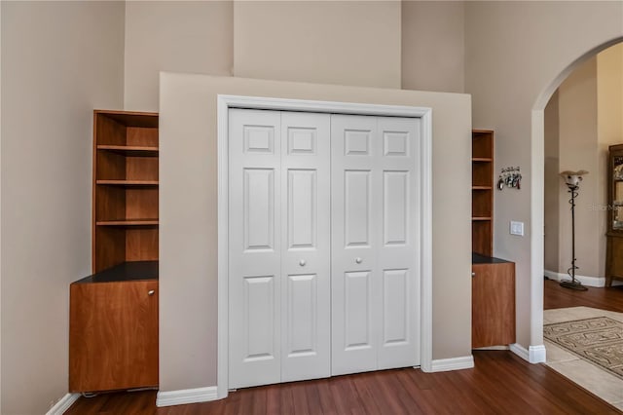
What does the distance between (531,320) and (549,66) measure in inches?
87.0

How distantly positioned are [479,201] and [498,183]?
310mm

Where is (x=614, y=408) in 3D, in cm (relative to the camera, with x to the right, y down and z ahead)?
(211, 140, 213)

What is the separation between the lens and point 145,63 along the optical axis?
10.1 ft

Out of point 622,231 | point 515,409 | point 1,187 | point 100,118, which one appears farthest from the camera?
point 622,231

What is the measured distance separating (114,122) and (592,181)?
21.7ft

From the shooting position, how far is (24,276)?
5.82 feet

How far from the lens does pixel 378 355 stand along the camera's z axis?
8.43 ft

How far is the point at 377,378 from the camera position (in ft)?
8.18

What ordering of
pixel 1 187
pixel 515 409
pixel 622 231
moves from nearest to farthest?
1. pixel 1 187
2. pixel 515 409
3. pixel 622 231

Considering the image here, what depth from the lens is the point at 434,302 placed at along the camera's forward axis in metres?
2.63

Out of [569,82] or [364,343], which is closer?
[364,343]

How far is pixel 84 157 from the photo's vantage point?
2363mm

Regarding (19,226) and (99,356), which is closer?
(19,226)

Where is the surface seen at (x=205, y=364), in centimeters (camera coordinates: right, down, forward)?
(-78, 117, 227)

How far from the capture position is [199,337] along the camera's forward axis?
2.26 m

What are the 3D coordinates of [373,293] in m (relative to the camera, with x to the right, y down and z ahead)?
(0.52, 0.73, 2.58)

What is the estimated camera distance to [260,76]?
282 cm

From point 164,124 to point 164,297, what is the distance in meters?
1.26

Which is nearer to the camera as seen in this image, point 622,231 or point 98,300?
point 98,300

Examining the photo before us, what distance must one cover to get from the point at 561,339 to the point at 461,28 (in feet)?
12.1

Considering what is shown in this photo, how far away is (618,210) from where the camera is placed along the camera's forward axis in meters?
4.70

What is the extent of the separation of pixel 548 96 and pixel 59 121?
3875 mm
